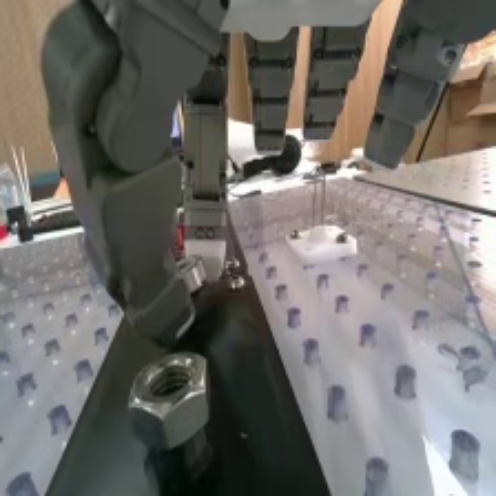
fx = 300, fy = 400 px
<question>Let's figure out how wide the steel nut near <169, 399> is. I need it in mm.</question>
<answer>Around 18 mm across.</answer>
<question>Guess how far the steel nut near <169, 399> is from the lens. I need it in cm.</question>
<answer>That's 7.0 cm.</answer>
